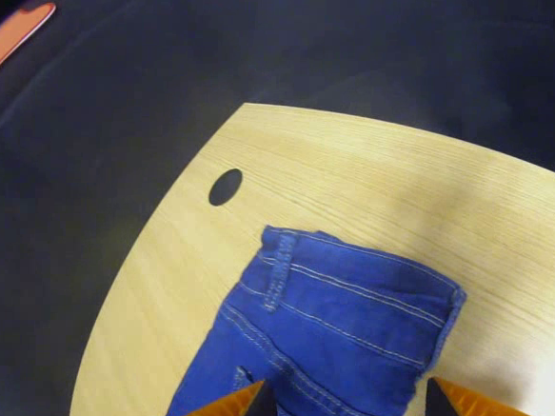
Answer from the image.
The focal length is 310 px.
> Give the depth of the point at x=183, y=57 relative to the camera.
14.0 inches, roughly.
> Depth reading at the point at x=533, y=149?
21.3 inches from the camera.
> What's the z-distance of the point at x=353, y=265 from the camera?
Close to 7.8 inches.
